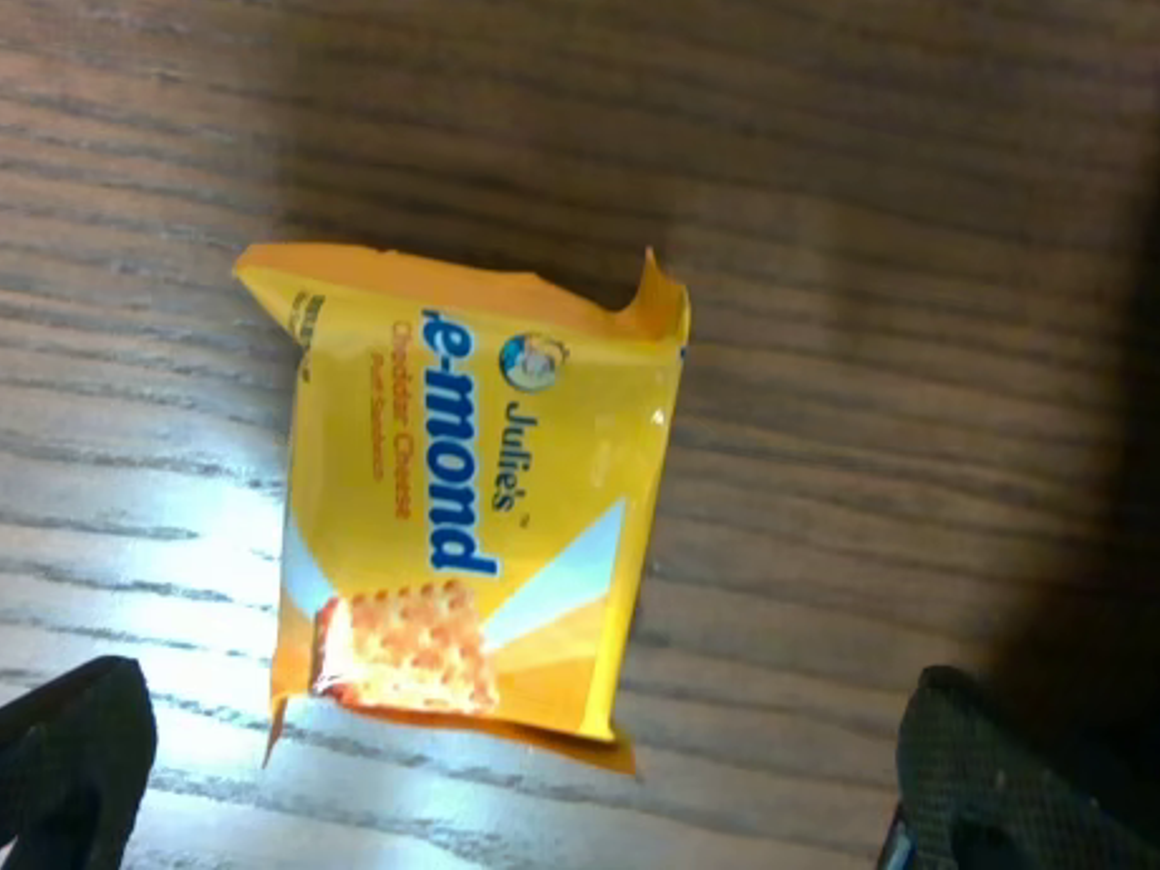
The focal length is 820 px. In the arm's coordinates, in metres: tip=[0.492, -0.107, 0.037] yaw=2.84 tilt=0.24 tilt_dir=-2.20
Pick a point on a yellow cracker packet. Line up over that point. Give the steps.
Yellow cracker packet: pixel (465, 533)
Spot straight below the gripper: (504, 638)
Gap right in the picture ≈ -0.006 m
Gap up in the picture ≈ 0.015 m
Picture right, in the arm's axes = (cos(yaw), sin(yaw)) = (cos(2.84), sin(2.84)) = (-0.955, 0.297)
Picture up, in the arm's axes = (-sin(yaw), cos(yaw)) = (-0.297, -0.955)
Move = gap right × picture right + gap up × picture up = -0.006 × (-0.955, 0.297) + 0.015 × (-0.297, -0.955) = (0.001, -0.016) m
Target = tip + move = (0.492, -0.107) + (0.001, -0.016) = (0.493, -0.123) m
Length of the move = √(0.001² + (-0.016)²) = 0.016 m
Lined up before the move (within 0.02 m)? 0.016 < 0.02, so yes
